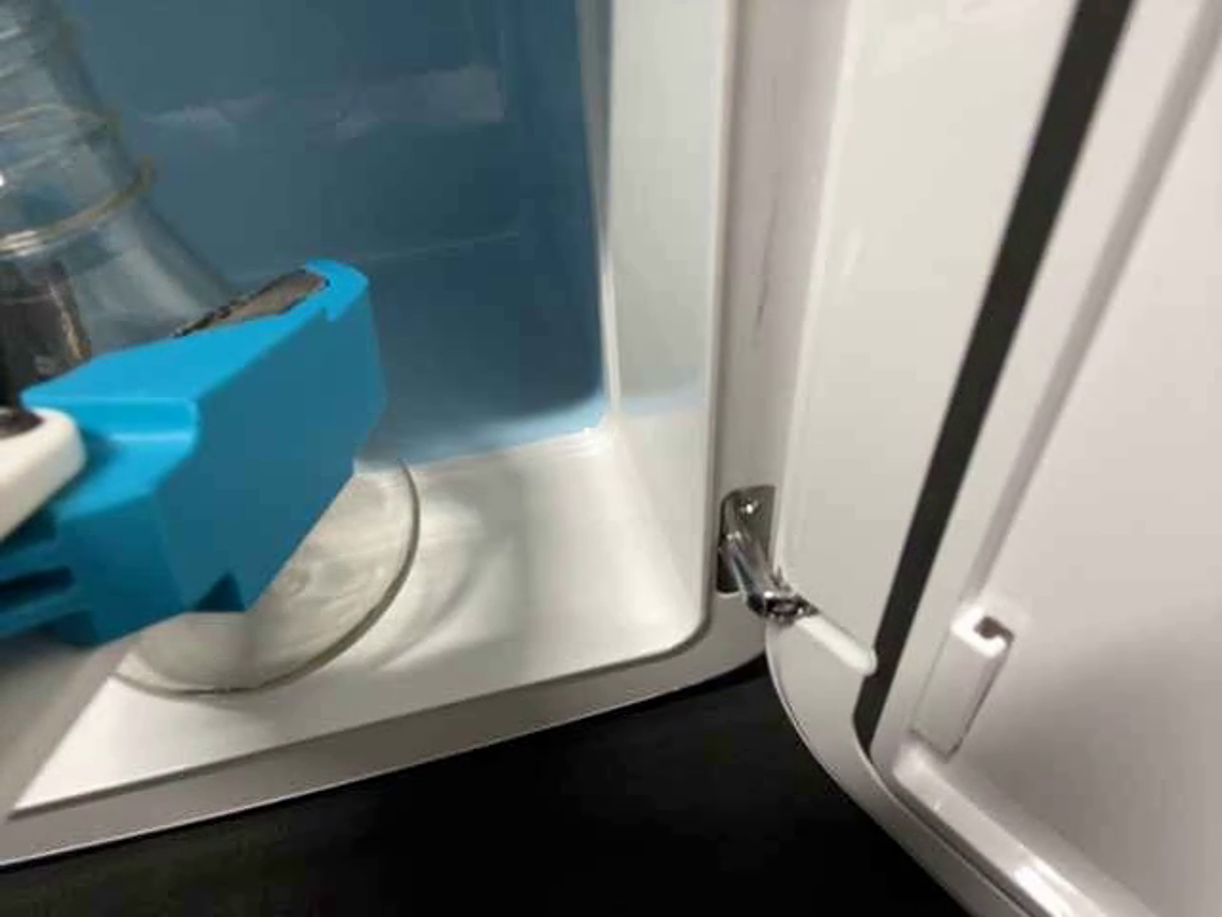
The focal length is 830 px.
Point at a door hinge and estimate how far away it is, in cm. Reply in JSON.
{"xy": [745, 572], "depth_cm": 18.2}
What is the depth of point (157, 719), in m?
0.202
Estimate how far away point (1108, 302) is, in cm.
10.3
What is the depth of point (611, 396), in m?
0.253
